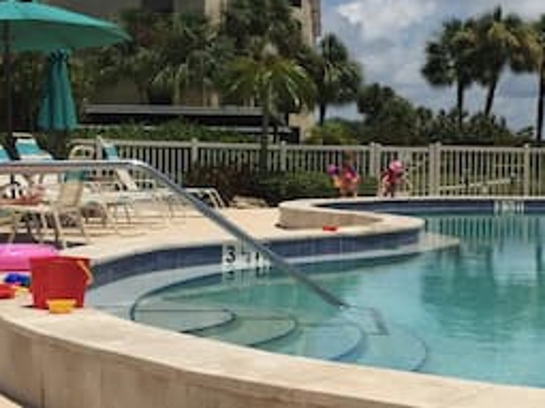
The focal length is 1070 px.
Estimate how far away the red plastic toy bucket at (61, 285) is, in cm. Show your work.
Edge pixels: (30, 282), (91, 282)
Actual span ≈ 24.7 cm
Span in pixels = 91 − 30 = 61 px
Depth = focal length × actual span ÷ span in pixels = 1070 × 24.7 ÷ 61 = 433.3 cm
